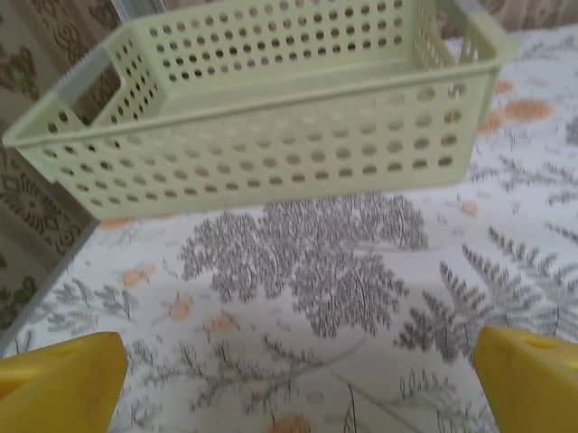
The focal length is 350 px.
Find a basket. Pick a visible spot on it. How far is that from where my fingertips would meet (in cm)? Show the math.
Where the fingertips would meet: pixel (298, 345), depth ≈ 9.4 cm
Basket: pixel (270, 135), depth ≈ 20.0 cm
Forward = object depth - fingertip depth = 20.0 - 9.4 = 10.6 cm
Right of the fingertips ≈ -1.4 cm
Down from the fingertips ≈ -8.1 cm
Total distance = √(forward² + right² + down²) = √(10.6² + (-1.4)² + (-8.1)²) = 13.4 cm
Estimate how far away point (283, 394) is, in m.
0.16
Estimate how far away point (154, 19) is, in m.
0.34
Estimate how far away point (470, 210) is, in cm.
21.0
